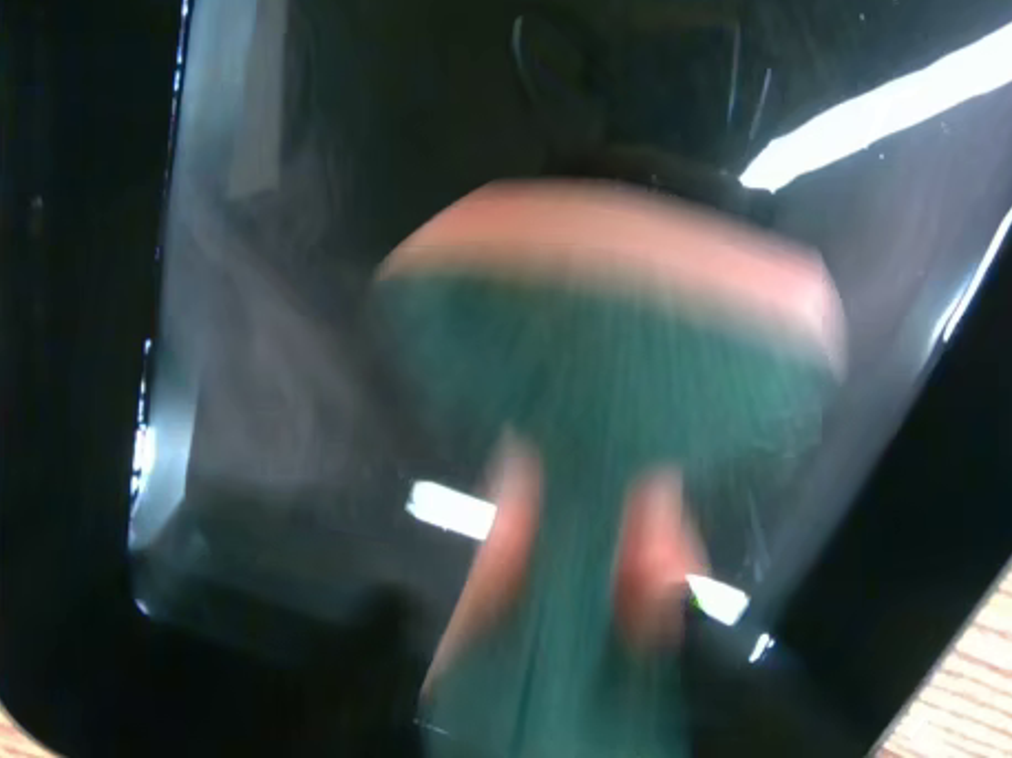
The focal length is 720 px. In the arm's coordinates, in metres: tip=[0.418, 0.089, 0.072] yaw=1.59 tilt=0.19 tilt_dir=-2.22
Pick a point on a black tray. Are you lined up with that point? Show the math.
Black tray: at (113, 683)
Where the gripper would land: (586, 402)
Offset right in the image ≈ -0.126 m
Offset up in the image ≈ -0.086 m
Image right, in the arm's axes = (cos(yaw), sin(yaw)) = (cos(1.59), sin(1.59)) = (-0.019, 1.000)
Image up, in the arm's axes = (-sin(yaw), cos(yaw)) = (-1.000, -0.019)
Move = offset right · image right + offset up · image up = -0.126 · (-0.019, 1.000) + (-0.086) · (-1.000, -0.019) = (0.088, -0.124) m
Target = tip + move = (0.418, 0.089) + (0.088, -0.124) = (0.506, -0.035) m
Distance to move = √(0.088² + (-0.124)²) = 0.152 m
Lined up (within 0.02 m)? 0.152 ≥ 0.02, so no
